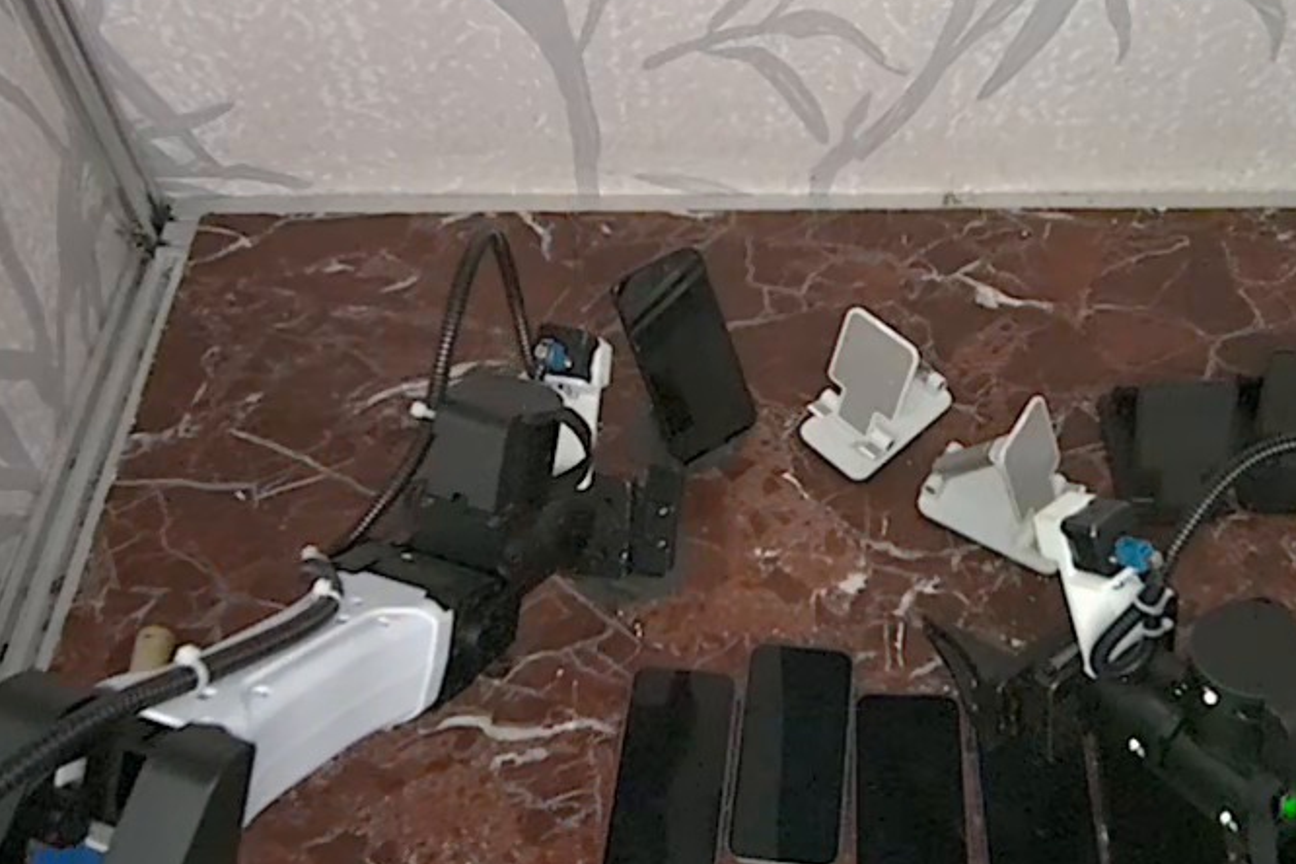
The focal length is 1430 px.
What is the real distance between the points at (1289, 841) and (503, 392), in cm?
45.0
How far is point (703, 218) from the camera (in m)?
1.246
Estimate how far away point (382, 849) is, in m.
0.892
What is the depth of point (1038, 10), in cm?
115.2
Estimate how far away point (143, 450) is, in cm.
109.5
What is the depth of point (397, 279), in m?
1.202
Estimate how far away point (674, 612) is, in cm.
100.4
